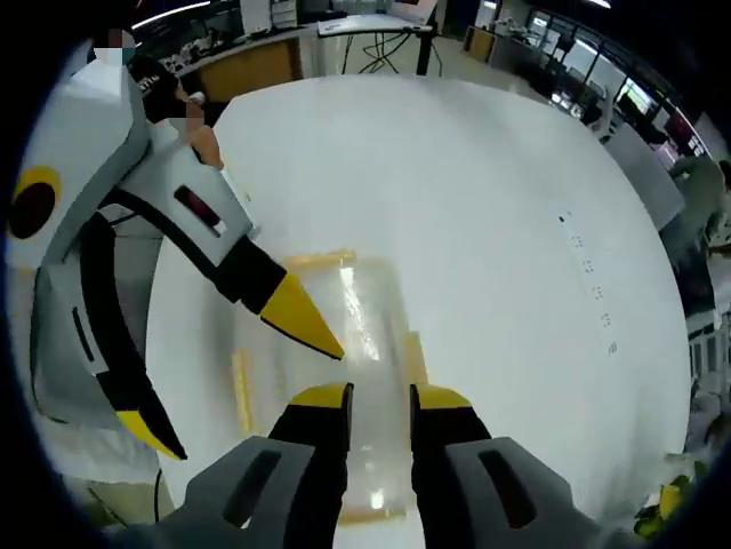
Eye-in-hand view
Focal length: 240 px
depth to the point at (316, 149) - 30.5 centimetres
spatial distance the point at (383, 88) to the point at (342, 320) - 49.2 centimetres
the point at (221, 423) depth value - 16.5 centimetres
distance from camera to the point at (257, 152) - 30.5 centimetres
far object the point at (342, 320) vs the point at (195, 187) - the point at (342, 320)
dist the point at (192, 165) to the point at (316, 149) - 28.3 centimetres
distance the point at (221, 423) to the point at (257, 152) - 36.2 centimetres
